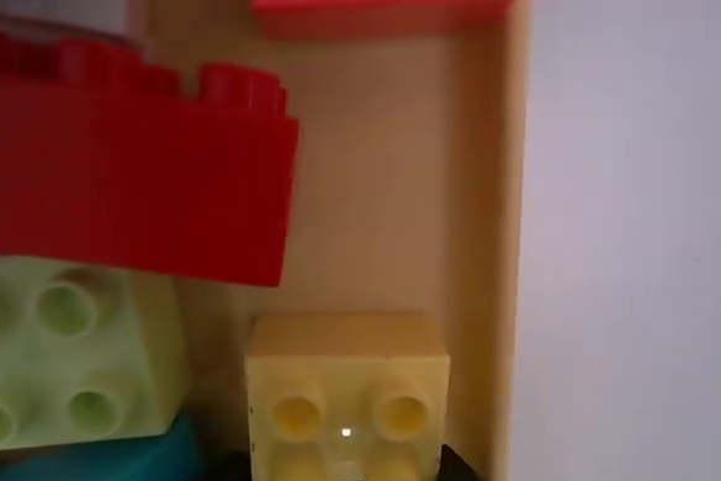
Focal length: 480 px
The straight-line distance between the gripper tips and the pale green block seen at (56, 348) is 56 mm.
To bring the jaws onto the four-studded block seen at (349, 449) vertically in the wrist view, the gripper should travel 16 mm up.
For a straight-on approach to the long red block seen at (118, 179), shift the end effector 25 mm left and 61 mm up.
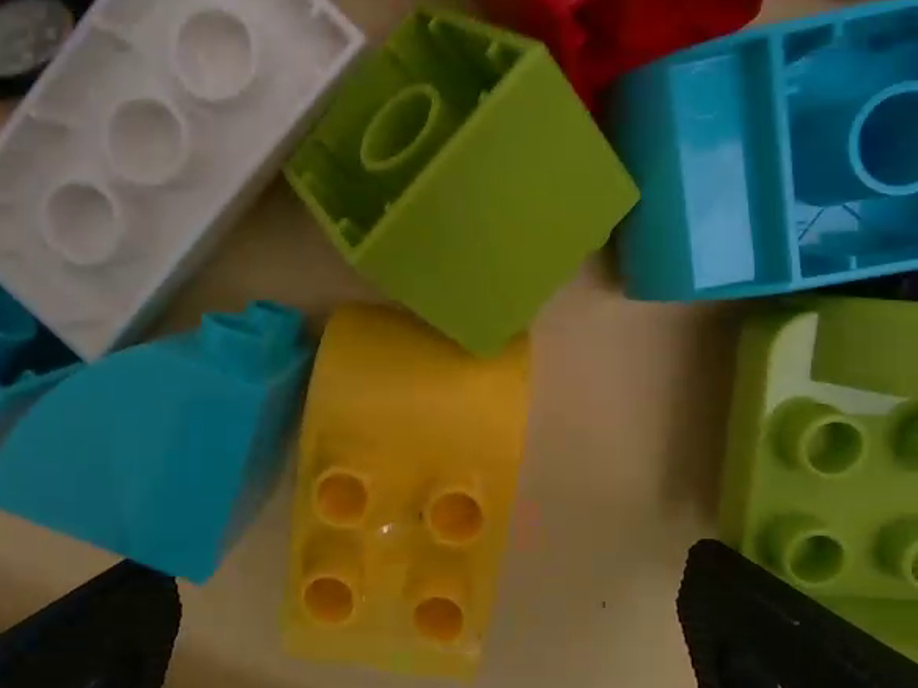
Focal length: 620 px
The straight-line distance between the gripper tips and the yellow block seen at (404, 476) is 19 mm.
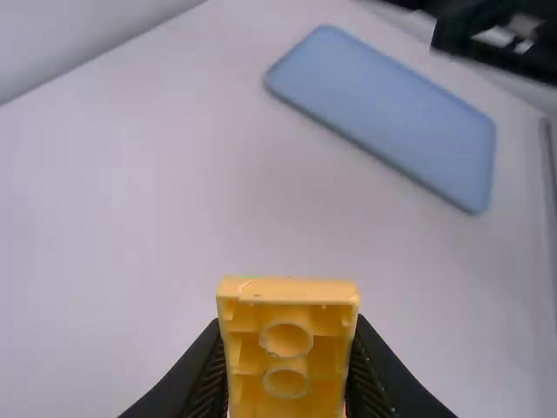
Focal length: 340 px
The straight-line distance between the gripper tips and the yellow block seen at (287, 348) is 15 mm.
